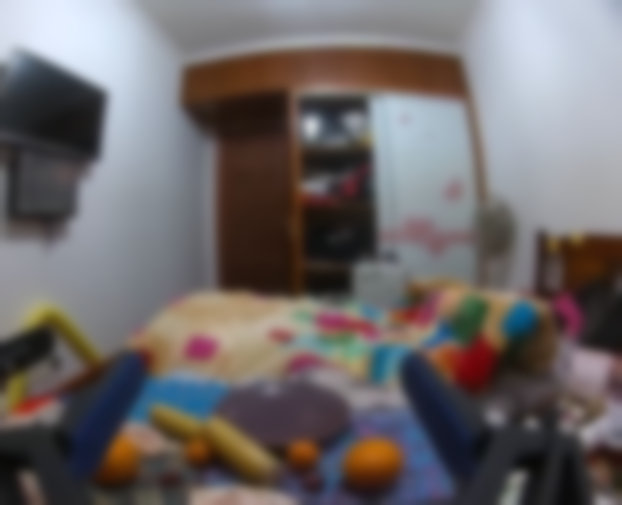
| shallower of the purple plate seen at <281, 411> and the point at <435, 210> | The purple plate seen at <281, 411>. |
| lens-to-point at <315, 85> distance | 7 feet. |
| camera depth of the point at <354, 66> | 7 feet. |
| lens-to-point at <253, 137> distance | 10 feet. |
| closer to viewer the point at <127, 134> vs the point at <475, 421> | The point at <475, 421>. |
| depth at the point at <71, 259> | 4 feet. |
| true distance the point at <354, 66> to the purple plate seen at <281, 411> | 8 feet. |
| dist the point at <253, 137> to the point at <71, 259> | 7 feet. |
